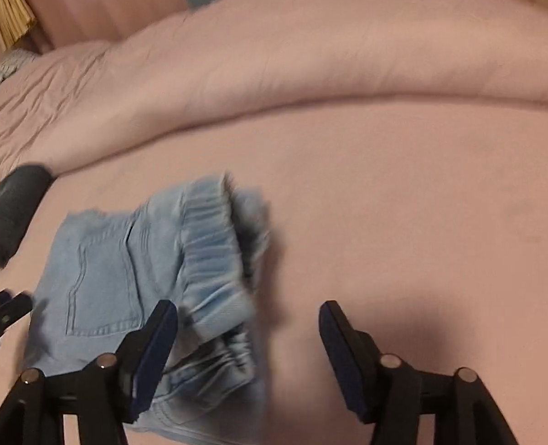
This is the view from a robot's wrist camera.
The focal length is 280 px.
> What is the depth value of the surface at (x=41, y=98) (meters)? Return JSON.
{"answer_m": 0.751}
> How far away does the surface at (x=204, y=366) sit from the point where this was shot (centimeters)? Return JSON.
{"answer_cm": 13.2}
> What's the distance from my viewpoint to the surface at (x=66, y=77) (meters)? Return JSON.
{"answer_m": 0.845}
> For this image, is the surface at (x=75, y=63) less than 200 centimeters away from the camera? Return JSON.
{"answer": true}
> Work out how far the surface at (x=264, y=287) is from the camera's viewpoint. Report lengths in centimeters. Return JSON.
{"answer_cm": 20.9}
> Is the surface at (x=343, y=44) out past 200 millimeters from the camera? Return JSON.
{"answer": true}
